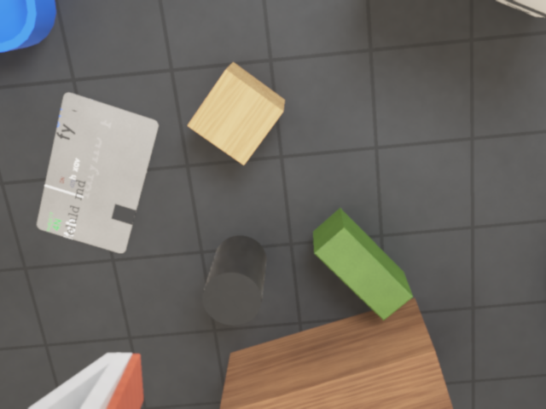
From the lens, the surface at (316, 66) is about 33.1 centimeters away.
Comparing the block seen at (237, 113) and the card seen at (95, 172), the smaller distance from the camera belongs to the block.
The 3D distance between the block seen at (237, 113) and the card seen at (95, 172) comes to 10.2 centimeters.
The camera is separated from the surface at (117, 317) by 38.7 centimeters.
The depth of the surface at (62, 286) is 38.2 centimeters.
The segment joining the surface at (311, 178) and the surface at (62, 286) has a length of 16.9 centimeters.
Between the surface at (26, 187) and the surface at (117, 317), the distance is 9.7 centimeters.
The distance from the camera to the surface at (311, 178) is 35.2 centimeters.
